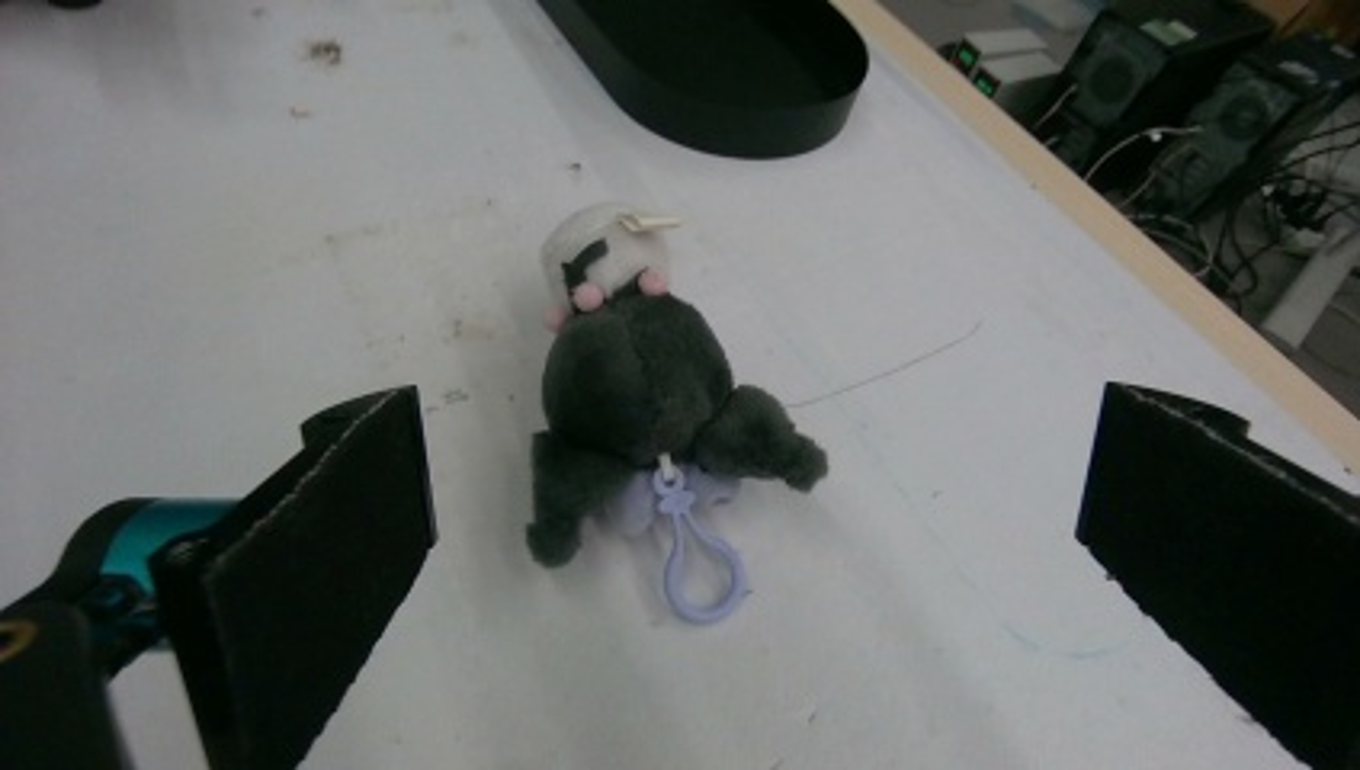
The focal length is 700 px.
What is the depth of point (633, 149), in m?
0.362
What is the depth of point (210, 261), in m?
0.279
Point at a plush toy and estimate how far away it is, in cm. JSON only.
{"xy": [649, 409], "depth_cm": 21.5}
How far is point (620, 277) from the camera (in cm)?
23.7
